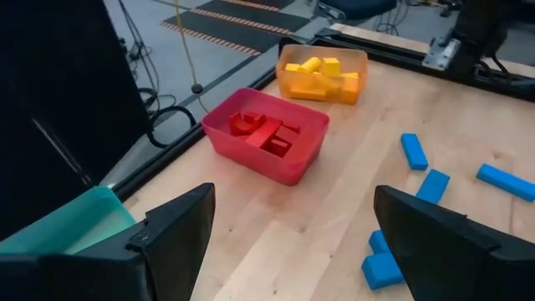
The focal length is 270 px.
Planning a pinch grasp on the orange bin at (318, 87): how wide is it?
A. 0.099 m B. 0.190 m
B

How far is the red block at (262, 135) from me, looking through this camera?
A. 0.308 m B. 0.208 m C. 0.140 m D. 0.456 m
D

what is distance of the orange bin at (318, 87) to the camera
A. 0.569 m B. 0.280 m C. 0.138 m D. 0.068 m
A

